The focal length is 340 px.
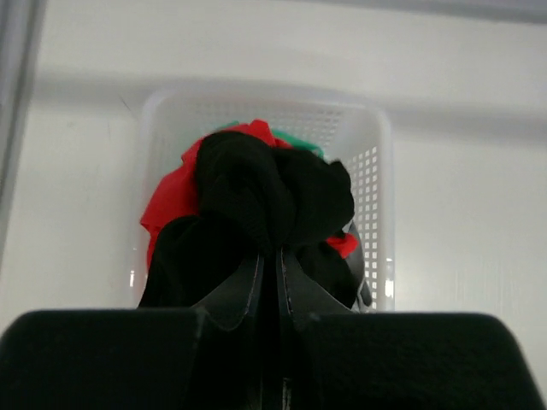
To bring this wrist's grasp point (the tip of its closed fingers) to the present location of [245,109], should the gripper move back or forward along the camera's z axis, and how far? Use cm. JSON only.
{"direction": "forward", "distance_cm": 22.5}

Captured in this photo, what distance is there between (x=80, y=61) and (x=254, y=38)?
0.786 feet

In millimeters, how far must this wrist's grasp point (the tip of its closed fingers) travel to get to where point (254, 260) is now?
33

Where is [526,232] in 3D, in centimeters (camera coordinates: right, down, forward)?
(34.8, 3.1, 46.0)

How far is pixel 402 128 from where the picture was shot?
0.467 metres

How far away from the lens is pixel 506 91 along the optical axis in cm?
48.4

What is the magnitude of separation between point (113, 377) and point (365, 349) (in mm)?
23

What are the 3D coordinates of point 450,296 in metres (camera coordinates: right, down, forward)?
(0.233, 0.115, 0.443)

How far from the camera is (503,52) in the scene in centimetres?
49.2

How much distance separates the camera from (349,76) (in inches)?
18.59

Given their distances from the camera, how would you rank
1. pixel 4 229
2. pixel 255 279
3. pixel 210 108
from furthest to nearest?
pixel 4 229 → pixel 210 108 → pixel 255 279

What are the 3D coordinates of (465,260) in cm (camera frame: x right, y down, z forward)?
(25.7, 6.8, 45.0)

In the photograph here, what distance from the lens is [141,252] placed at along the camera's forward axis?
0.328m

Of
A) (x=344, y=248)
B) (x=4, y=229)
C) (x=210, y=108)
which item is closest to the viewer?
(x=344, y=248)

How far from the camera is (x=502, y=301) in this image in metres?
0.446

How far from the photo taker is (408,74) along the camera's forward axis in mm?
478

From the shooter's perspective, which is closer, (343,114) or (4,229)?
(343,114)

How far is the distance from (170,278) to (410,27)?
0.511 meters

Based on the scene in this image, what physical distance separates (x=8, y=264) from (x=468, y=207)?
607 millimetres

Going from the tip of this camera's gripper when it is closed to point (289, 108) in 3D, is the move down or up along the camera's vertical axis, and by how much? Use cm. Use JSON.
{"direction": "up", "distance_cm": 13.0}

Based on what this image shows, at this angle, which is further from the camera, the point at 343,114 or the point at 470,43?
the point at 470,43

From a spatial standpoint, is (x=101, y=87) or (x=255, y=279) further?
(x=101, y=87)

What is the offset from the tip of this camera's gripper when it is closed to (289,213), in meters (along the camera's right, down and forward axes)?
(0.008, -0.016, 0.005)

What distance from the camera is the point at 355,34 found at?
48.1cm

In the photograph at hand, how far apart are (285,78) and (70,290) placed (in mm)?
396

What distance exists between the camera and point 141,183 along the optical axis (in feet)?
1.095

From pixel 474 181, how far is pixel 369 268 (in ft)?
0.764
